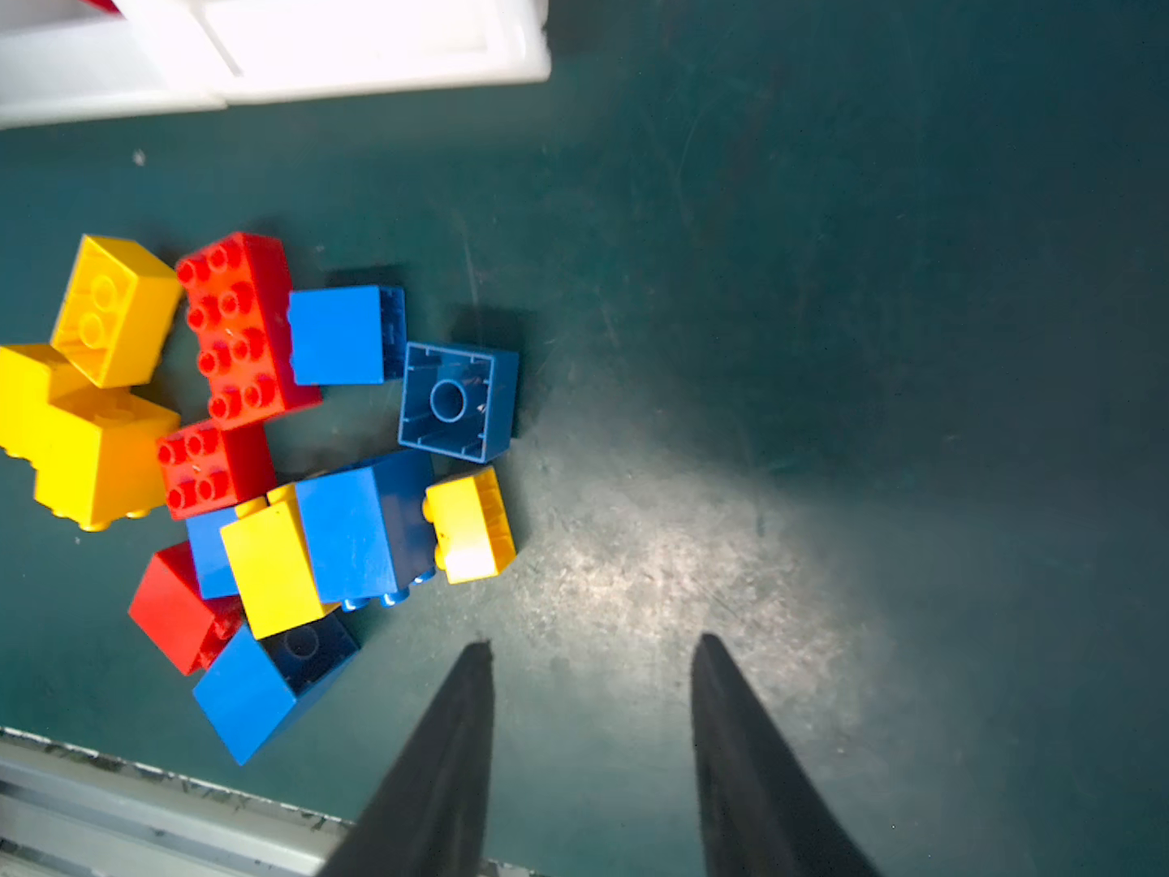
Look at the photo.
The small yellow brick or the mat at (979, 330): which one is farther away from the camera?
1) the mat
2) the small yellow brick
2)
Q: distance between the mat and the small yellow brick at (472, 527)?
1) 6.4 in
2) 3.7 in
1)
The small yellow brick width?
1) 0.2 in
2) 2.0 in
3) 1.0 in
4) 0.5 in
3)
